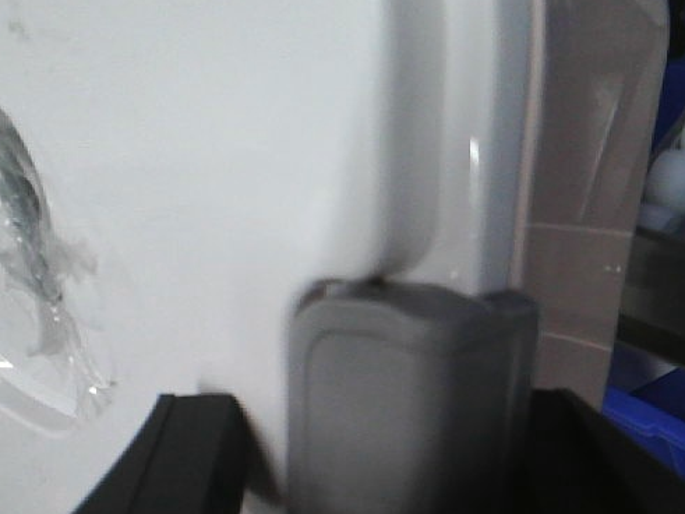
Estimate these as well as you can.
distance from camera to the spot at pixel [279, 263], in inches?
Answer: 4
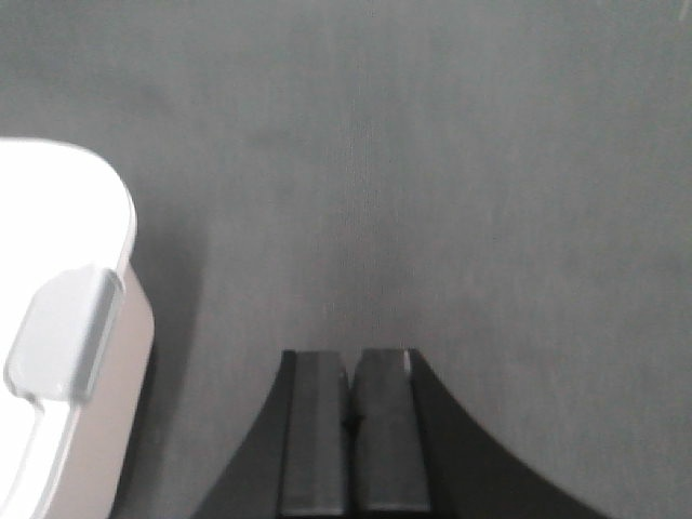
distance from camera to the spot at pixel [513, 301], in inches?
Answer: 17
